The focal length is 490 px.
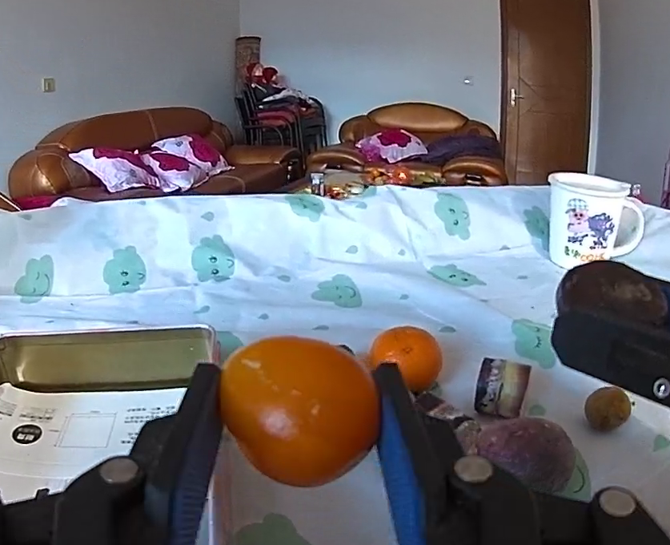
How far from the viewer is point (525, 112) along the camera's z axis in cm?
414.0

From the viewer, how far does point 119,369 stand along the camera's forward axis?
0.935 ft

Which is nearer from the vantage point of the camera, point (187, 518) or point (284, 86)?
point (187, 518)

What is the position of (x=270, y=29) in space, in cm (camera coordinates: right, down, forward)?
(-61.6, -244.6, 447.9)

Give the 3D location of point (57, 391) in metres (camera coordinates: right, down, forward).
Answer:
(-0.180, 0.080, 0.277)

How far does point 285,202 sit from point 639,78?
3651 mm

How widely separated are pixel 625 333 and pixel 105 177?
2633mm

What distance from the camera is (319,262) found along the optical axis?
50.9cm

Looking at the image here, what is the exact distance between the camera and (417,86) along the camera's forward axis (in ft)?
14.072

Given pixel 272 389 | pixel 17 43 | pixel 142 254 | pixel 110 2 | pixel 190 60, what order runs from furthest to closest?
pixel 190 60 → pixel 110 2 → pixel 17 43 → pixel 142 254 → pixel 272 389

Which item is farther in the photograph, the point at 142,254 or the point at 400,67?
the point at 400,67

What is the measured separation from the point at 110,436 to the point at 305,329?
17.8cm

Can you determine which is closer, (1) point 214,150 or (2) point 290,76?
(1) point 214,150

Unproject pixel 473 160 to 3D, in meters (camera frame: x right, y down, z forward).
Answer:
(1.070, -0.844, 3.588)

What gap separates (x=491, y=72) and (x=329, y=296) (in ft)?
14.237

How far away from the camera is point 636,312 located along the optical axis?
126 millimetres

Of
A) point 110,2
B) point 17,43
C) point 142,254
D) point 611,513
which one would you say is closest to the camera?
point 611,513

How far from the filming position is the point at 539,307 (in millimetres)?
414

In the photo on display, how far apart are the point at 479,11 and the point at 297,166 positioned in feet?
7.437

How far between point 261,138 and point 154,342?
4203 millimetres

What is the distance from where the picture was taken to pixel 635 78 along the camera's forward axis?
3.023 metres

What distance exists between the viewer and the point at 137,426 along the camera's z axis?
0.841ft

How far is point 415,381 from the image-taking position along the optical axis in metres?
0.289
